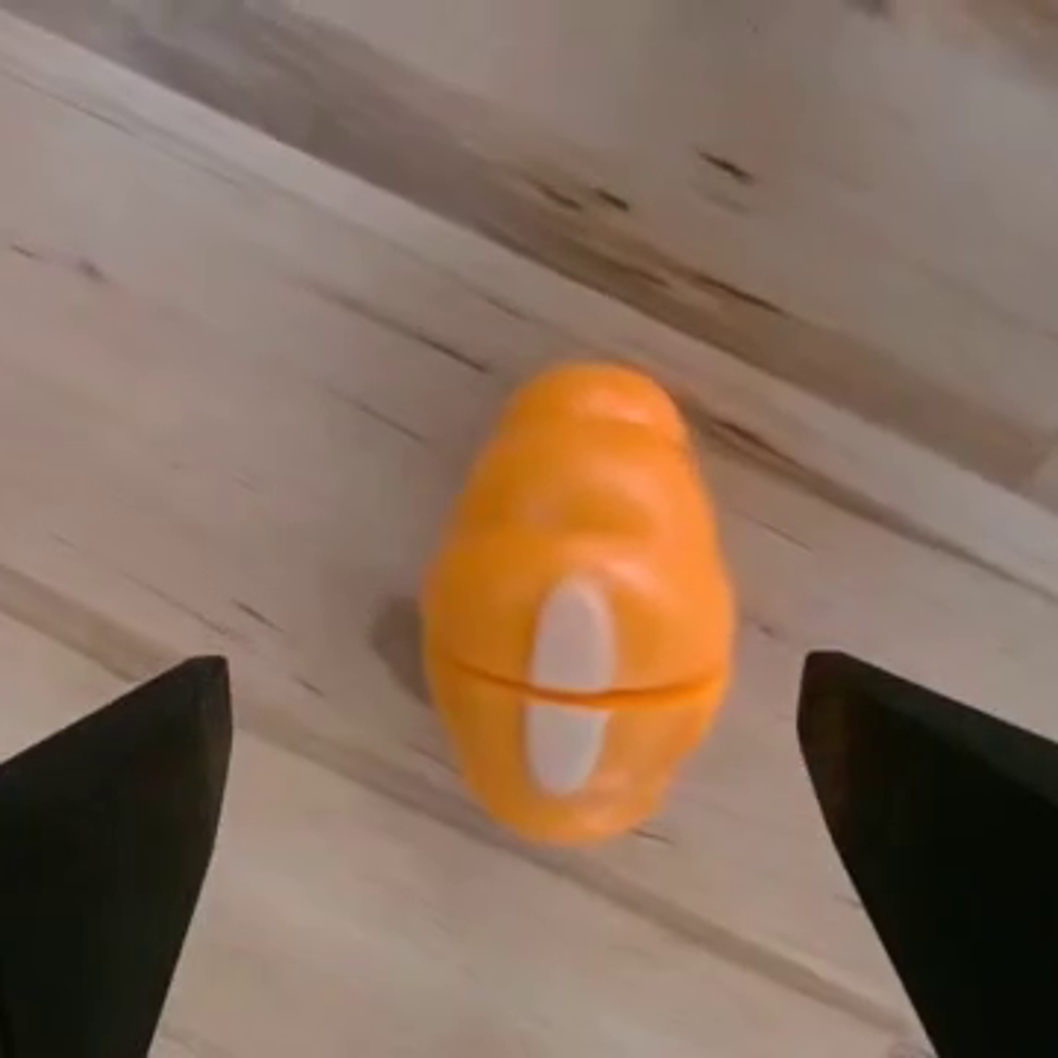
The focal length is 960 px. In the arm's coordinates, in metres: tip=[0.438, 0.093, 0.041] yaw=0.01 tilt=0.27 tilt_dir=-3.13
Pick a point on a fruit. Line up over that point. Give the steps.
Fruit: at (580, 601)
Going straight down, the gripper lands at: (544, 646)
Error right in the image ~ 0.004 m
Error up in the image ~ 0.006 m
Image right, in the arm's axes = (cos(yaw), sin(yaw)) = (cos(0.01), sin(0.01)) = (1.000, 0.010)
Image up, in the arm's axes = (-sin(yaw), cos(yaw)) = (-0.010, 1.000)
Move = error right * image right + error up * image up = 0.004 * (1.000, 0.010) + 0.006 * (-0.010, 1.000) = (0.004, 0.006) m
New position = tip + move = (0.438, 0.093) + (0.004, 0.006) = (0.442, 0.099) m
Distance to move = sqrt(0.004**2 + 0.006**2) = 0.007 m
Lined up before moving (within 0.02 m)? 0.007 < 0.02, so yes
